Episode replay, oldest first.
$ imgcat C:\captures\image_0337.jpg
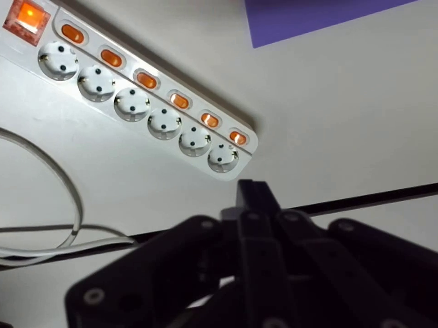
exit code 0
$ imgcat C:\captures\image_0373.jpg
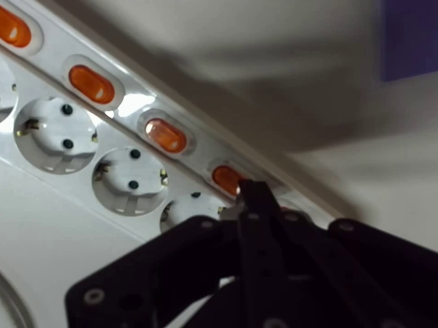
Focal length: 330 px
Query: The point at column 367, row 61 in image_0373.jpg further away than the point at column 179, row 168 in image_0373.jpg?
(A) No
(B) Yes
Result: (B)
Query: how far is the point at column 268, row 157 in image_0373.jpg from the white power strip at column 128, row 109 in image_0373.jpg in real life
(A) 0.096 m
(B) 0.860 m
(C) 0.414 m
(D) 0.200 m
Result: (A)
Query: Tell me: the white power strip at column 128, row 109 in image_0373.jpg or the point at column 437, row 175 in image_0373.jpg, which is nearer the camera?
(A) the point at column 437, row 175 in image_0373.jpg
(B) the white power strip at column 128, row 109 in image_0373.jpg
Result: (B)
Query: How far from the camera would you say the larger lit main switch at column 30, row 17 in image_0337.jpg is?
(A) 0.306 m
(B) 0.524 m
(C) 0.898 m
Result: (A)
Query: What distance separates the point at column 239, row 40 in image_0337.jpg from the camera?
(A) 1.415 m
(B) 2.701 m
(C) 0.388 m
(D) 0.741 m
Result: (C)
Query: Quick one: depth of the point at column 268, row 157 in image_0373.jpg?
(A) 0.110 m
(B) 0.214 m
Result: (B)
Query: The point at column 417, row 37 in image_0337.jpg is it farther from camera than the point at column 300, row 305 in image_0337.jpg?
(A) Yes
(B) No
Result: (A)
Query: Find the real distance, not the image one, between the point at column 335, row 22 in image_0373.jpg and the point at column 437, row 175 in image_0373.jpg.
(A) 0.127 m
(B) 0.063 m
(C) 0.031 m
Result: (A)
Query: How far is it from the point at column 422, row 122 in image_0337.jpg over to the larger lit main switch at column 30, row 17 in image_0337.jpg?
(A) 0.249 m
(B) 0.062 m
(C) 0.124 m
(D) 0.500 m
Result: (D)
